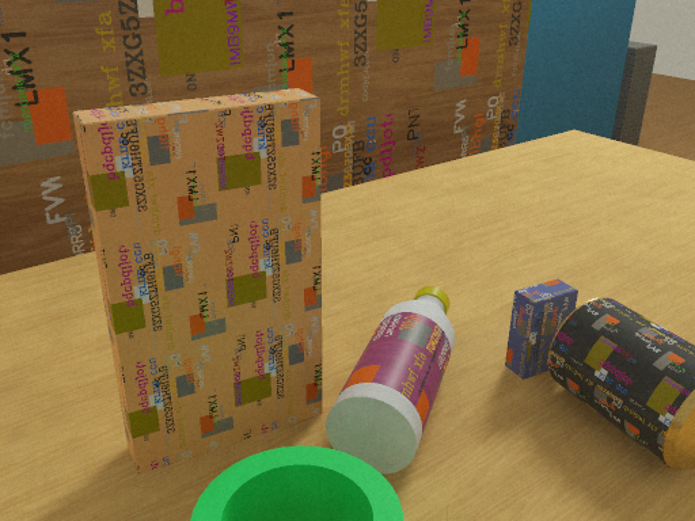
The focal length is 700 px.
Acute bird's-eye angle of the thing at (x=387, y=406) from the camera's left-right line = 72 deg
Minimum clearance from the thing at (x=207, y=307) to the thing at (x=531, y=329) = 0.155 m
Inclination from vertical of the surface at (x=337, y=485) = 0 deg
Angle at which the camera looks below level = 26 deg
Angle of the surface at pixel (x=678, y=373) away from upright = 61 deg
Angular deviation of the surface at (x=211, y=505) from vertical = 90 deg
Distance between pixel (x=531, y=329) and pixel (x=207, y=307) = 0.242 m
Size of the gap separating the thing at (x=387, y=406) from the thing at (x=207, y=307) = 0.019 m
